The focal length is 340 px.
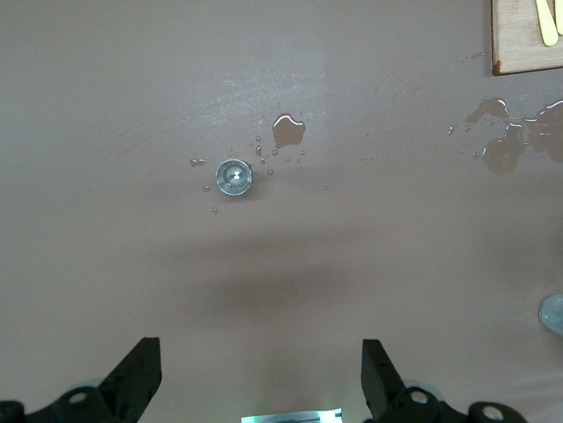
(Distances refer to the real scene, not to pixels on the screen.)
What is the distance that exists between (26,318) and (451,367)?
79.2 centimetres

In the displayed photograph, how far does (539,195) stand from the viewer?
0.603 m

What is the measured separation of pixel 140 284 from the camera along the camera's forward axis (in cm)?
59.6

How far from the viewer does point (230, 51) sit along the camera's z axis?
534 mm

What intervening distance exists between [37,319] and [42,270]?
0.092m

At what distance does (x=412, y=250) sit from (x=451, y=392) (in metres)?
0.310

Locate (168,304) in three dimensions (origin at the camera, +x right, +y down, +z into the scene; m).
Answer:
(-0.207, 0.159, 0.606)

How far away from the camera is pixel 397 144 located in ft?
1.882

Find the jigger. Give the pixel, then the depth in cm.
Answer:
(235, 176), 56.8 cm

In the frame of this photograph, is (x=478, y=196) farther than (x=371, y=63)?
Yes

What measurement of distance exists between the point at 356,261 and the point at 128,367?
52.1cm

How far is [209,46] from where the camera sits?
531 mm

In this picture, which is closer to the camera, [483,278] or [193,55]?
[193,55]

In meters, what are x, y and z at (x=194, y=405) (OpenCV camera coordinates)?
(-0.171, 0.363, 0.645)

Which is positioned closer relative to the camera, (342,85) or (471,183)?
(342,85)

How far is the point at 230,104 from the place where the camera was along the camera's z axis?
549mm

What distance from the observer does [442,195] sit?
23.38 inches

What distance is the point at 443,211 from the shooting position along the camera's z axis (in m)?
0.599
